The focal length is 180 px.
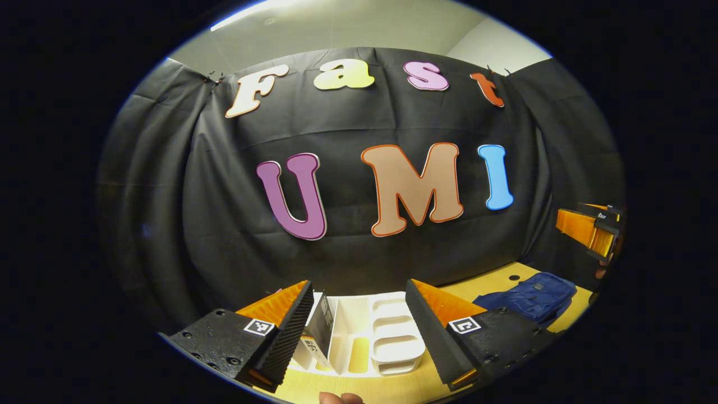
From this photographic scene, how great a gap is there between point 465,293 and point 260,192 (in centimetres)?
87.6

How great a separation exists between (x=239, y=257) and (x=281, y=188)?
34.3 cm

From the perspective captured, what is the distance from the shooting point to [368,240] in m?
0.575

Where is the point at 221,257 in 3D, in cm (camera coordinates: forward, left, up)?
(50.5, 52.0, -22.2)

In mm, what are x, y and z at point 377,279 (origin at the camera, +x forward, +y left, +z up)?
(582, -64, -294)

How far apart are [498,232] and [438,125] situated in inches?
21.56

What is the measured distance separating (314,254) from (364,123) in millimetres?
531

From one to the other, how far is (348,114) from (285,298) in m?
0.628

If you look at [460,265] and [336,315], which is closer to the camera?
[336,315]

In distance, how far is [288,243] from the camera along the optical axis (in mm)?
574

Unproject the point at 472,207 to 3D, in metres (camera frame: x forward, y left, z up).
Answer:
(0.575, -0.421, -0.008)

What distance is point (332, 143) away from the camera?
1.826 feet

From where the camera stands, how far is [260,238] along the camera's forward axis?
0.571 metres

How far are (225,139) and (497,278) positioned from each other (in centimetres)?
135.3

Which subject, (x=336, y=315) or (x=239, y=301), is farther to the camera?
(x=239, y=301)

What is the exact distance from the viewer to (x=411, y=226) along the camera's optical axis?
0.574m

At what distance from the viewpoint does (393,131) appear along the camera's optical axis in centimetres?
53.6

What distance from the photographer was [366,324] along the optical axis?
1.288ft

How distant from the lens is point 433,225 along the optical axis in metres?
0.576

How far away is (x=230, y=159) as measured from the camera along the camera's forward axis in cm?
56.5
